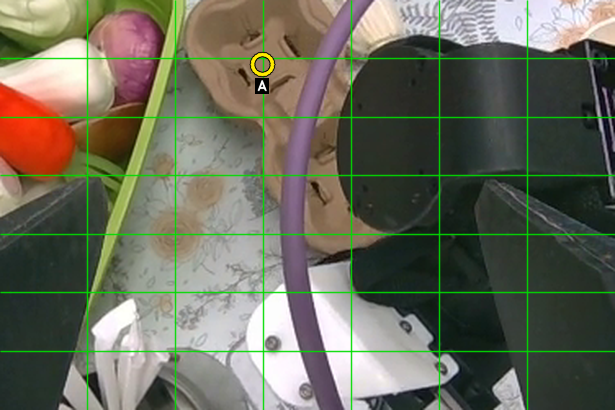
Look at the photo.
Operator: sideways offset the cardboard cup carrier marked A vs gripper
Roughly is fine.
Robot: 1 in left
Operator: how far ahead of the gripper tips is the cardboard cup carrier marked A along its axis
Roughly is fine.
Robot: 10 in
